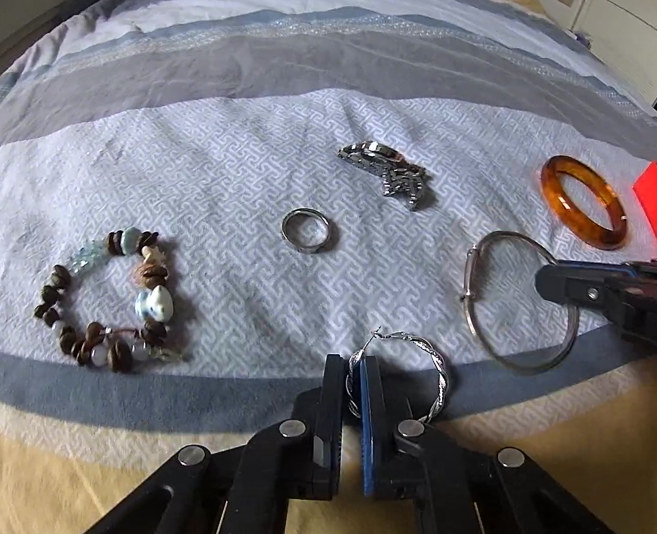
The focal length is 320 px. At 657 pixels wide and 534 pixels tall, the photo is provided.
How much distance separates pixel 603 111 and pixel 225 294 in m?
0.498

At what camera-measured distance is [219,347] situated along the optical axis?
0.358ft

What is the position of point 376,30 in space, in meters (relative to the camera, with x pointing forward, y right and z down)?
(0.289, 0.047, -0.266)

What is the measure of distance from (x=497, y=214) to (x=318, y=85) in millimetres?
152

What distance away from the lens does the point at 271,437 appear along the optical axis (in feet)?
0.230

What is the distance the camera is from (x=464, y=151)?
0.575 feet

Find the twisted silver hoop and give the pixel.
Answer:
(435, 371)

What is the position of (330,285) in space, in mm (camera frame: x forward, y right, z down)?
(124, 1, 7)

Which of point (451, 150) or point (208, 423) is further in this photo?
point (451, 150)

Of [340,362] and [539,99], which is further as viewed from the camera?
[539,99]

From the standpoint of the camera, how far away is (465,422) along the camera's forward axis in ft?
0.328

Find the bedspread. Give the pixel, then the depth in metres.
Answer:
[238, 145], 0.166 metres

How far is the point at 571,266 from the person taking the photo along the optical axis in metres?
0.124

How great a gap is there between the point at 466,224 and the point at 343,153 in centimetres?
7.2

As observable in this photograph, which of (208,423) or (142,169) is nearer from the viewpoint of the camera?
(208,423)

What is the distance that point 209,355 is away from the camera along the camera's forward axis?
0.108 meters

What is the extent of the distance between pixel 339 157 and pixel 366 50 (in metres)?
0.172

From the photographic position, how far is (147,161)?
6.22 inches

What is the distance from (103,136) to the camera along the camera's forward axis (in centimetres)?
17.3
